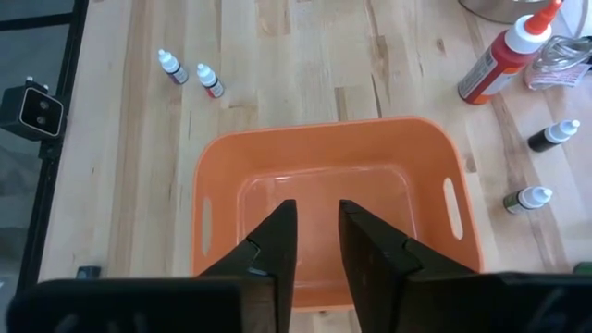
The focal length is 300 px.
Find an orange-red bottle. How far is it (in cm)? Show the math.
Location: (511, 54)
Edge pixels: (498, 35), (525, 64)
Apparent size = √((525 - 498)² + (64 - 35)²) = 40 px
Actual size ≈ 3.3 cm
Depth = focal length · actual size / apparent size = 300 · 3.3 / 40 = 24.8 cm
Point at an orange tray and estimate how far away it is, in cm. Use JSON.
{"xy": [381, 163], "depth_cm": 30.0}
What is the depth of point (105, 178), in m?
0.330
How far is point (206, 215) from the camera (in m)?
0.256
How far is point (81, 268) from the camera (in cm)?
28.8
